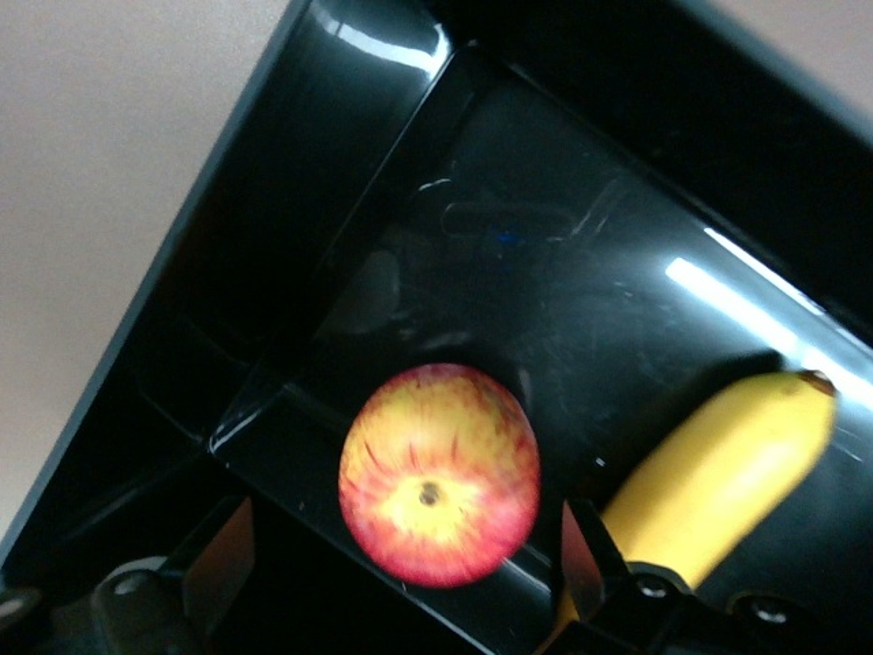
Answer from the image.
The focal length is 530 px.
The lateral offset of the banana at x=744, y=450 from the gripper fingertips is 11.5 centimeters to the right.
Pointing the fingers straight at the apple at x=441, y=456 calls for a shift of 1.0 centimeters to the right and 2.5 centimeters up.
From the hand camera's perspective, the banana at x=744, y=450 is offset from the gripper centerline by 2.0 centimeters up.
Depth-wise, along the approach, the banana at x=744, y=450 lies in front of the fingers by 1.9 centimeters.
